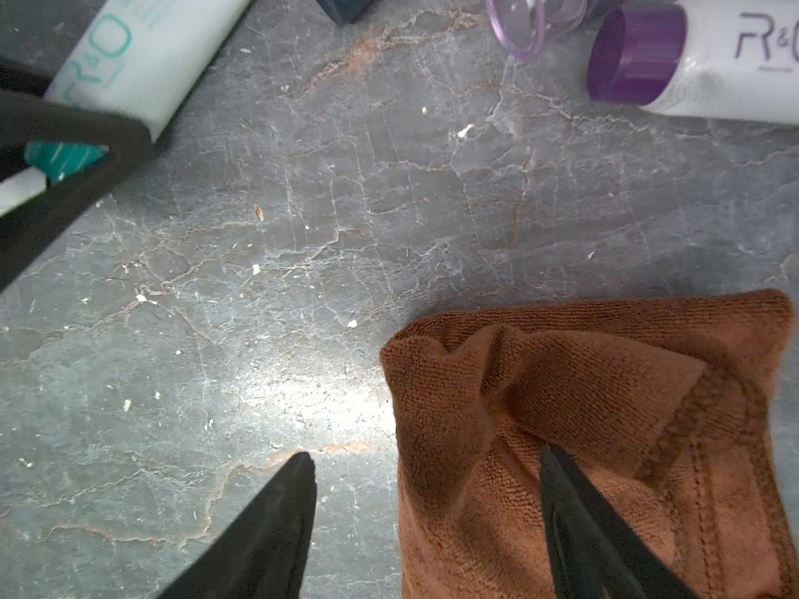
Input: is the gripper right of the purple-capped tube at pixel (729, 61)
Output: no
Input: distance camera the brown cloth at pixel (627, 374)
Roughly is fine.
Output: 4 inches
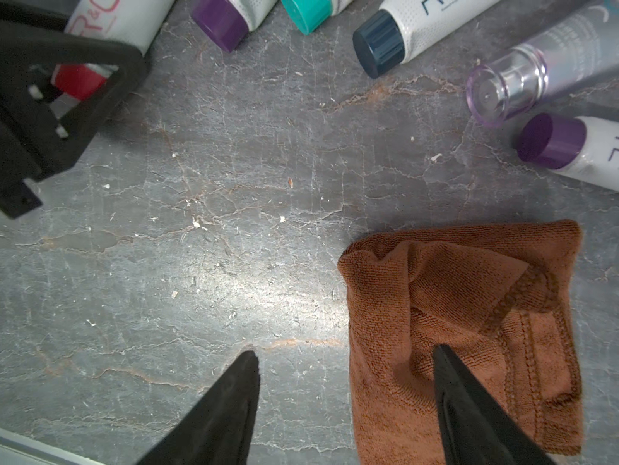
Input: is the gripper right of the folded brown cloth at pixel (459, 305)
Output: no
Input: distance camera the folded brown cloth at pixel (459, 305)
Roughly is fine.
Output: 6 inches
